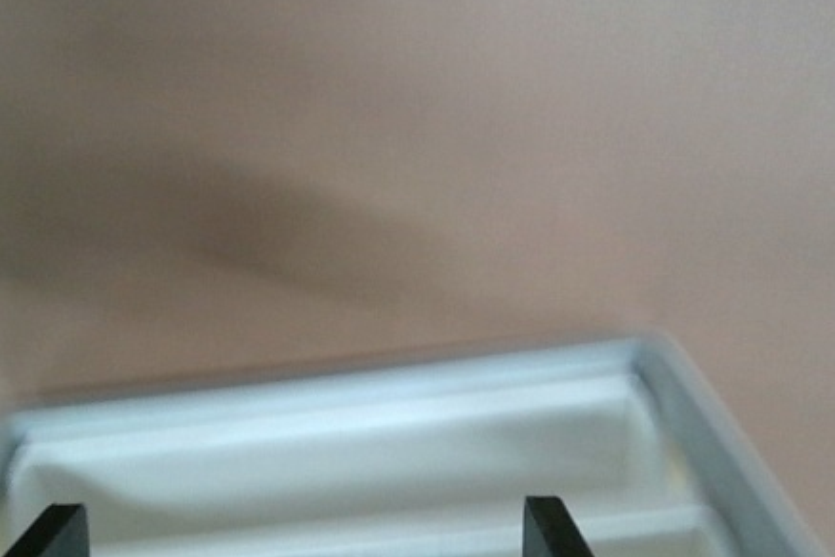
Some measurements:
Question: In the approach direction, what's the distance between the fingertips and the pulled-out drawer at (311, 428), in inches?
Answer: 5.2 in from the fingertips.

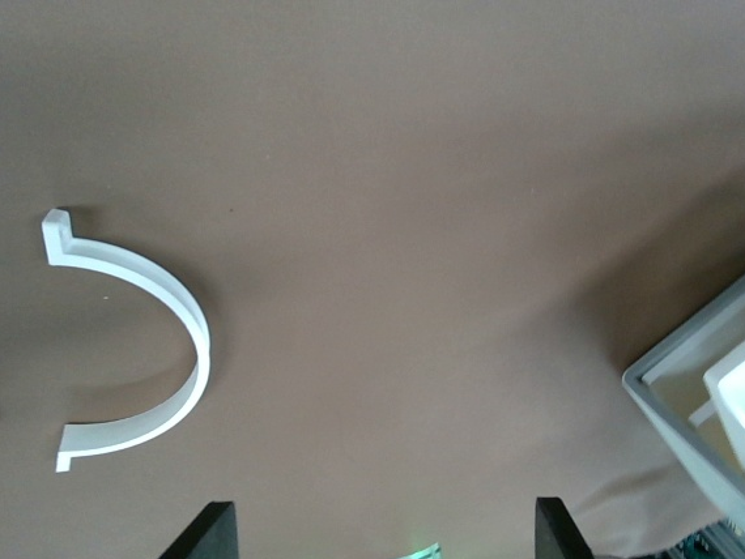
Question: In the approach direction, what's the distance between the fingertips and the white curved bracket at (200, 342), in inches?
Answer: 7.4 in from the fingertips.

